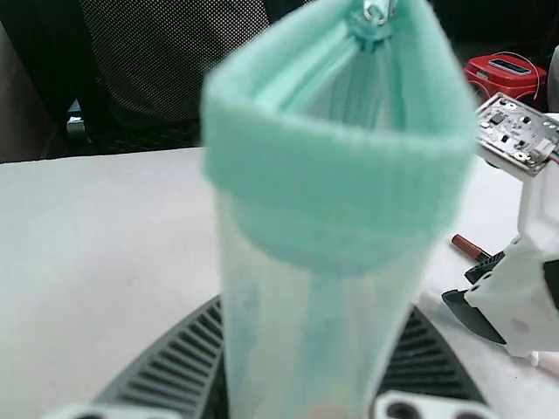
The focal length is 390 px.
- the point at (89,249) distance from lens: 31.0 centimetres
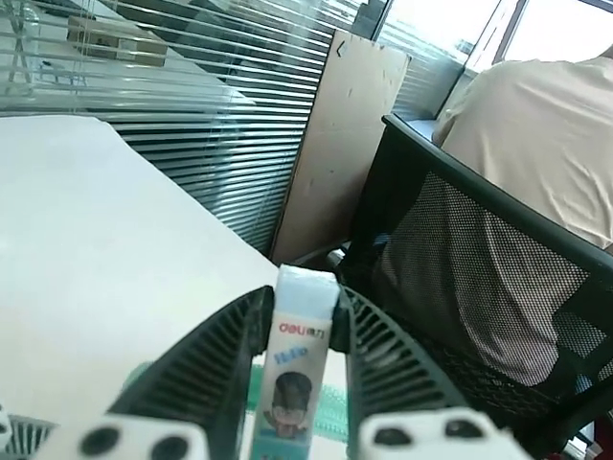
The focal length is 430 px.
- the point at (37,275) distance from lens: 36.0 centimetres
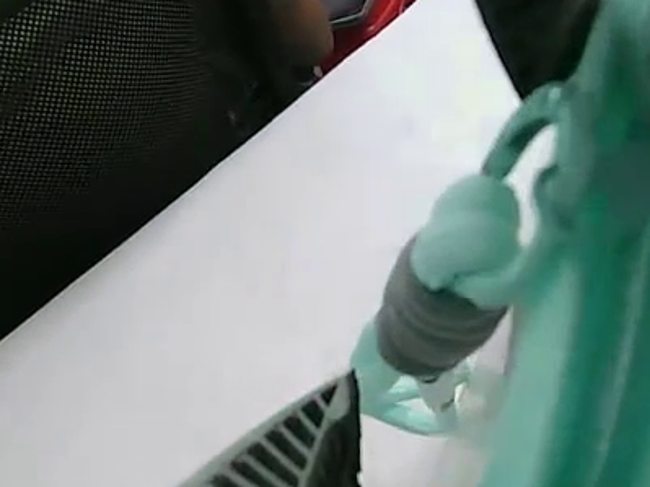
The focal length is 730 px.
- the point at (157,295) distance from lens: 43.5 centimetres
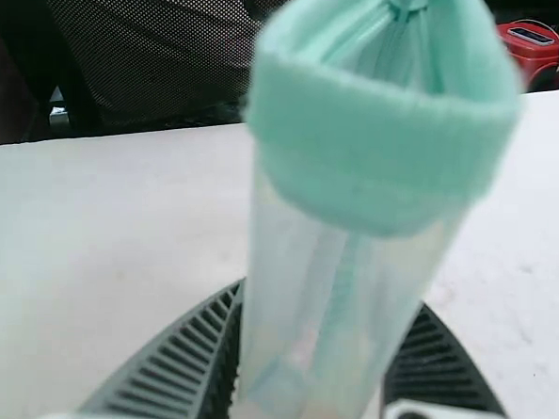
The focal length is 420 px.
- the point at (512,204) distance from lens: 32.3 centimetres
